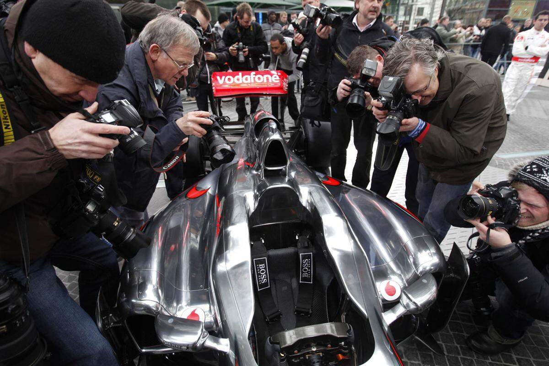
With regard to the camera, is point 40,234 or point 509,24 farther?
point 509,24

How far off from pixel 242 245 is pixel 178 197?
3.65ft

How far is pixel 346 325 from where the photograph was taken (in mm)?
1489

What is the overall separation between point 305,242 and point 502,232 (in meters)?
1.09

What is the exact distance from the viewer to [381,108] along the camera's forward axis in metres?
2.09

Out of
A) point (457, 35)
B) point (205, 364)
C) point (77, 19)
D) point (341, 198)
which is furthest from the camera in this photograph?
point (457, 35)

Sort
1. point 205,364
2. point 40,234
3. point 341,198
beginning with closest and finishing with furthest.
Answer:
point 40,234, point 205,364, point 341,198

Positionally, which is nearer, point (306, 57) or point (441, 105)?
point (441, 105)

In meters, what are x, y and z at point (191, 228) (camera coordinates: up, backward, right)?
(-0.32, -2.23, -0.59)

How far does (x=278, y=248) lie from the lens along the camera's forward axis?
7.25 ft

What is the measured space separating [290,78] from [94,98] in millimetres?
4987

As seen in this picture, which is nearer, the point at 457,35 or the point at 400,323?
the point at 400,323

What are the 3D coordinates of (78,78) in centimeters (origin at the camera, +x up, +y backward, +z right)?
(38, -116, -72)

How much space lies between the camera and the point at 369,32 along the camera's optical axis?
3234 millimetres

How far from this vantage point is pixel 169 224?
2.22m

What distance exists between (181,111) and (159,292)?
1.61 metres

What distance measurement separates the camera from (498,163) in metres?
4.89

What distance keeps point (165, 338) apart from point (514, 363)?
87.0 inches

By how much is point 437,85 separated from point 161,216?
2118 mm

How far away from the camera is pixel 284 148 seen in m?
2.20

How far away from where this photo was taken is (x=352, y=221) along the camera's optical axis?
2328mm

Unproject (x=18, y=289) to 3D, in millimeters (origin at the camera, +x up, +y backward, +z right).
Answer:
(-389, -1150, -931)

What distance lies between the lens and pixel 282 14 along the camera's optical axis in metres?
12.0
